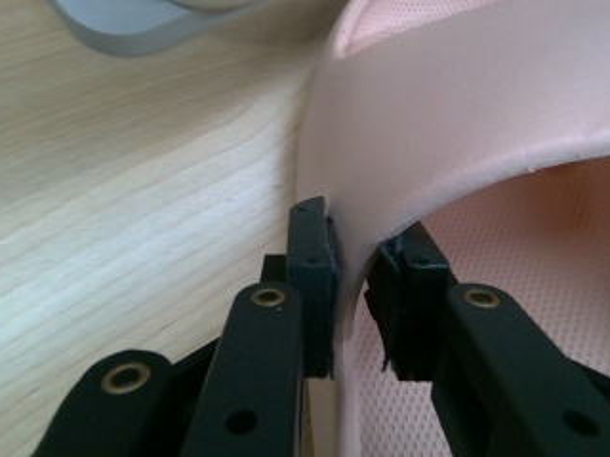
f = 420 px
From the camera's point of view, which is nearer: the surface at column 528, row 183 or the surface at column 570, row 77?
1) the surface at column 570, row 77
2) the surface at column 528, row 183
1
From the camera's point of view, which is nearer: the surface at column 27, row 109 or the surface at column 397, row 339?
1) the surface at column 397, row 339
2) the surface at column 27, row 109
1
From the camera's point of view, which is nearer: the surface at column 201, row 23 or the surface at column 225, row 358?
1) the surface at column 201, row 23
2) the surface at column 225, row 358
2
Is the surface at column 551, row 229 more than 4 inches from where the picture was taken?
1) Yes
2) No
1
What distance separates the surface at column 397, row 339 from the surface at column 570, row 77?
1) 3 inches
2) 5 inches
1
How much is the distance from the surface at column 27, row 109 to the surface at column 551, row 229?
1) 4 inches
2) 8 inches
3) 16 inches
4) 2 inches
2
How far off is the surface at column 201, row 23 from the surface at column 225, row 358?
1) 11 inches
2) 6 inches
2
